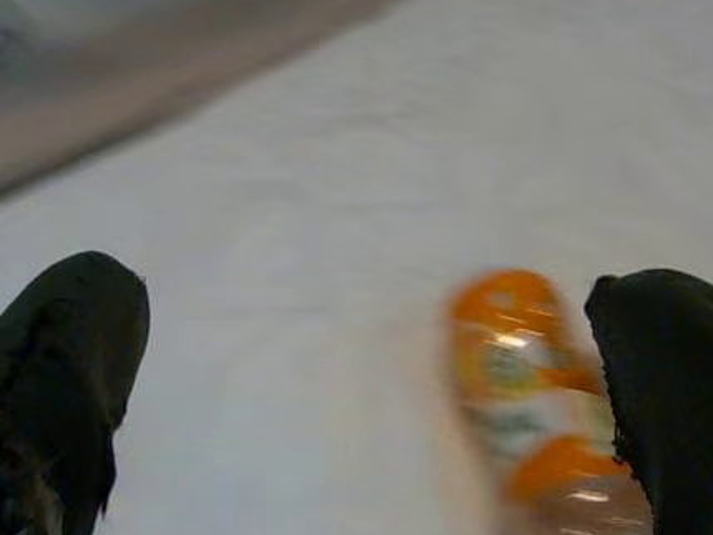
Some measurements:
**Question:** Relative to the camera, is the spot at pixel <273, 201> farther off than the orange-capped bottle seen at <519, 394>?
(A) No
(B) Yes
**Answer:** B

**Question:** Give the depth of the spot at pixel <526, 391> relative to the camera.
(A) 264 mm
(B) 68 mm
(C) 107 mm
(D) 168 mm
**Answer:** A

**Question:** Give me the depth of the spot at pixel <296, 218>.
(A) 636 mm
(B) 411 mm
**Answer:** B

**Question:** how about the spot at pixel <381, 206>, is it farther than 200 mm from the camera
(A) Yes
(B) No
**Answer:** A

